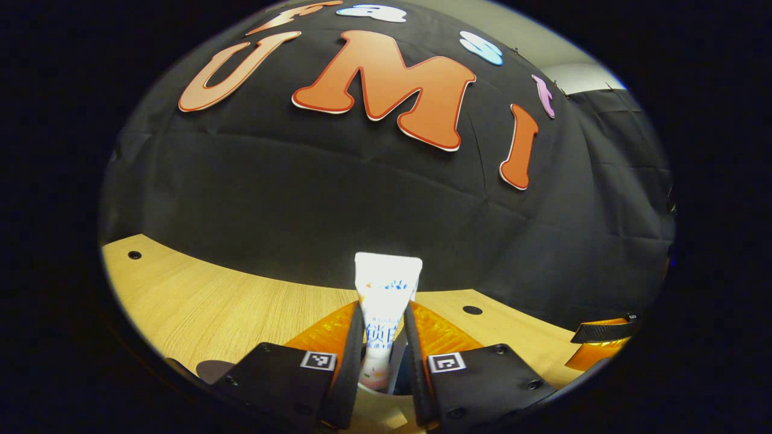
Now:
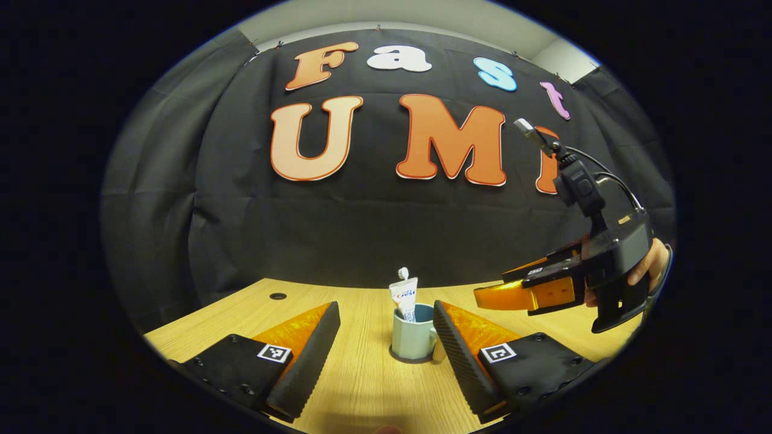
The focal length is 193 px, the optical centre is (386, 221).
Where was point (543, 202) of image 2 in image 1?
[504, 196]
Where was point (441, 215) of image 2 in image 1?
[340, 173]
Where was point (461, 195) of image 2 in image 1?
[384, 150]
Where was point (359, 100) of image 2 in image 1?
[297, 33]
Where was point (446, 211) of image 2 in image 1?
[351, 169]
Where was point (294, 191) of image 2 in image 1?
[179, 124]
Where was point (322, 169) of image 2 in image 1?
[212, 97]
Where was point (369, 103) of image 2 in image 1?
[306, 37]
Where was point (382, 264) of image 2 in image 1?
[243, 237]
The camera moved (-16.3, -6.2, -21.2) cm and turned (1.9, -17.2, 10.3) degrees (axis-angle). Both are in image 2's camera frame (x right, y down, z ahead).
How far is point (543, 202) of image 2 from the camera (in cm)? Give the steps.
Match in image 1: (504, 196)
Lens distortion: too large to triangulate
Depth by eye ~ 56.4 cm
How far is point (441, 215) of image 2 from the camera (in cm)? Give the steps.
Match in image 1: (340, 173)
Lens distortion: too large to triangulate
Depth by eye ~ 57.4 cm
